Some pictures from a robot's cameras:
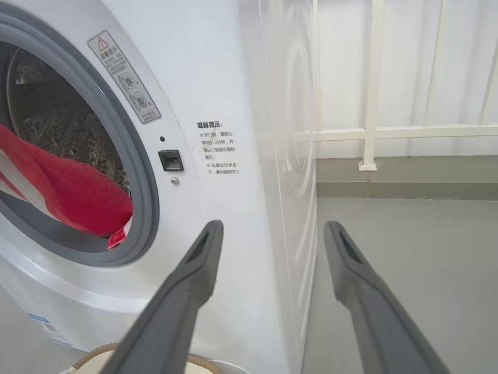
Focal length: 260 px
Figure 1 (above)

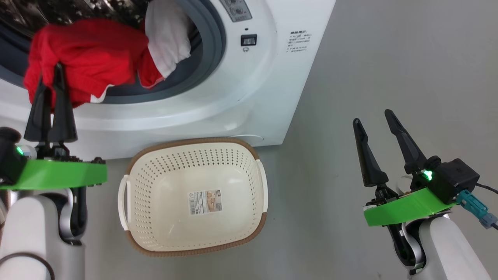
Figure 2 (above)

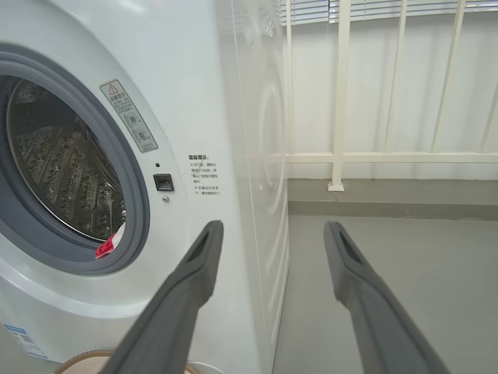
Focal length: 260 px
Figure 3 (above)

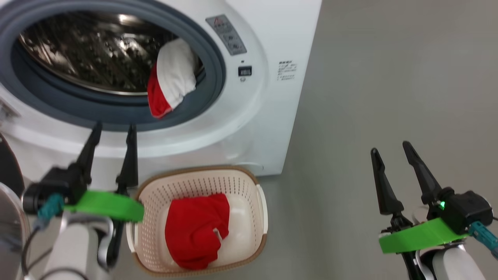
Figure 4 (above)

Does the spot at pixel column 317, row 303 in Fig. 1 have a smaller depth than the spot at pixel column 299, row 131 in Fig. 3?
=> yes
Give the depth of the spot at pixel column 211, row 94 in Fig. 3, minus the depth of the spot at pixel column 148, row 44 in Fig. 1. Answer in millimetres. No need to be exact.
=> 49 mm
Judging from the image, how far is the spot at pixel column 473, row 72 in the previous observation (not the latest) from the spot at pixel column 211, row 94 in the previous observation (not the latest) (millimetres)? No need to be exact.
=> roughly 1132 mm
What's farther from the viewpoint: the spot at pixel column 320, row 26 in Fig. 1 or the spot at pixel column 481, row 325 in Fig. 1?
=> the spot at pixel column 320, row 26 in Fig. 1
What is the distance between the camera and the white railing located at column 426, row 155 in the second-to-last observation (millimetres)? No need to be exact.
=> roughly 931 mm
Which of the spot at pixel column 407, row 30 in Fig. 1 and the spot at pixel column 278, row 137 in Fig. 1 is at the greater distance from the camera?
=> the spot at pixel column 407, row 30 in Fig. 1
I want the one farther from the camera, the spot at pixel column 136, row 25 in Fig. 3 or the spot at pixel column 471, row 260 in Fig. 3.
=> the spot at pixel column 471, row 260 in Fig. 3
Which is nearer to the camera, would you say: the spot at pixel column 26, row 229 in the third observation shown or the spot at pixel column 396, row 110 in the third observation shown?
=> the spot at pixel column 26, row 229 in the third observation shown
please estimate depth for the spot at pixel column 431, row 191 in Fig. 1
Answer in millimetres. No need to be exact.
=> roughly 847 mm
